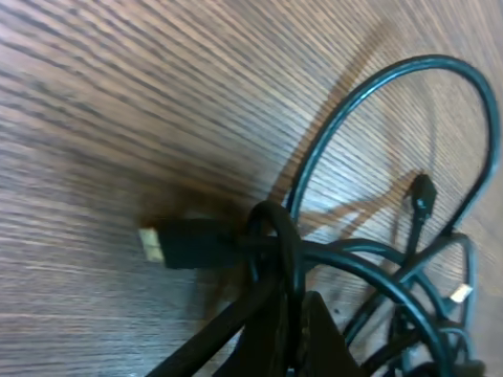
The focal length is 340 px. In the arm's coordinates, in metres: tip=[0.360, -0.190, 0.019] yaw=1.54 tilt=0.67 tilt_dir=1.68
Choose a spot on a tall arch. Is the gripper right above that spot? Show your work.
Tall arch: pixel (419, 63)
Where the gripper would land: (252, 274)
Offset right in the image ≈ 0.093 m
Offset up in the image ≈ 0.064 m
Image right, in the arm's axes = (cos(yaw), sin(yaw)) = (cos(1.54), sin(1.54)) = (0.031, 1.000)
Image up, in the arm's axes = (-sin(yaw), cos(yaw)) = (-1.000, 0.031)
Move = offset right × image right + offset up × image up = 0.093 × (0.031, 1.000) + 0.064 × (-1.000, 0.031) = (-0.061, 0.095) m
Target = tip + move = (0.360, -0.190) + (-0.061, 0.095) = (0.299, -0.095) m
Distance to move = √((-0.061)² + 0.095²) = 0.113 m
Lined up (within 0.02 m)? 0.113 ≥ 0.02, so no
